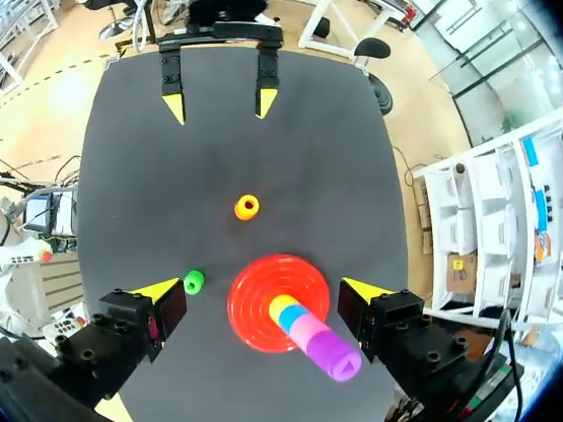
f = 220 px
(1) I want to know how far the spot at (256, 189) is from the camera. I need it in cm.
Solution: I'd estimate 35.0 cm.
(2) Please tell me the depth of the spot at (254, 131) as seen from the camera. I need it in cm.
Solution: Roughly 36.3 cm from the viewpoint.
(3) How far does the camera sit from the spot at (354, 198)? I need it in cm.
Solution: Close to 39.7 cm.
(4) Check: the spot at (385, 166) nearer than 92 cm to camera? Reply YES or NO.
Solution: YES
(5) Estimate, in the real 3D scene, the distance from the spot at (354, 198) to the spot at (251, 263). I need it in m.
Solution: About 0.226 m, straight-line.
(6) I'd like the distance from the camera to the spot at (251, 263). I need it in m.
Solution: Maybe 0.332 m.
